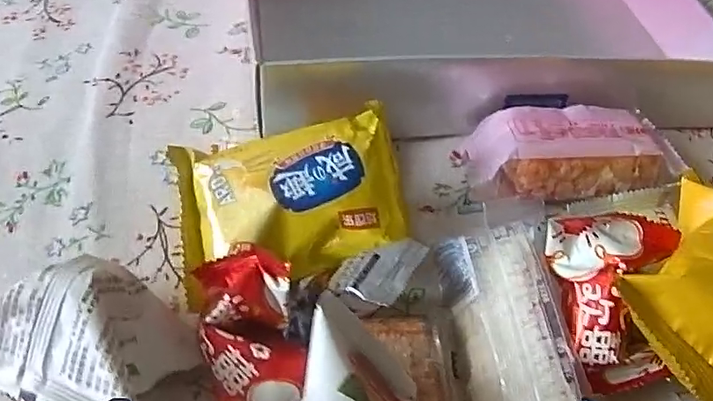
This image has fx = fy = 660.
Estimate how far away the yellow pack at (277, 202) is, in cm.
24.5
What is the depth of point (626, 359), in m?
0.212
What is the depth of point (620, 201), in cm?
26.6
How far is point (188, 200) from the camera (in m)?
0.240
